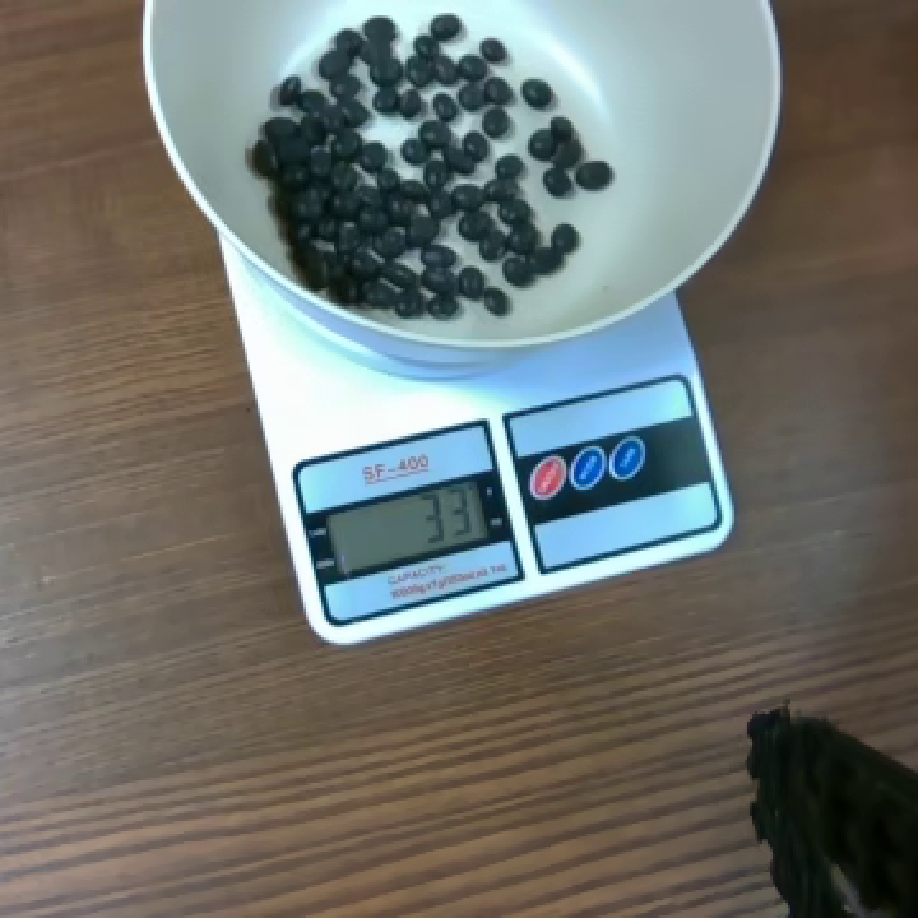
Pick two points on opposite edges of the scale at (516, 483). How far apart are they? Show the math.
Physical span ≈ 15.0 cm
Opposite edges: (269, 449), (691, 351)
Span in pixels = √((691 − 269)² + (449 − 351)²) = 433 px
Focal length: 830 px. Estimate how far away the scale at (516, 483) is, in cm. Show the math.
Depth = focal length × physical span ÷ span in pixels = 830 × 15.0 ÷ 433 = 28.8 cm
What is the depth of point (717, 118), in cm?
23.5
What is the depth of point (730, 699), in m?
0.293
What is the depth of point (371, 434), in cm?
27.6
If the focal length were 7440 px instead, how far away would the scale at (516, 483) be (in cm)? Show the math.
Depth = focal length × physical span ÷ span in pixels = 7440 × 15.0 ÷ 433 = 257.7 cm
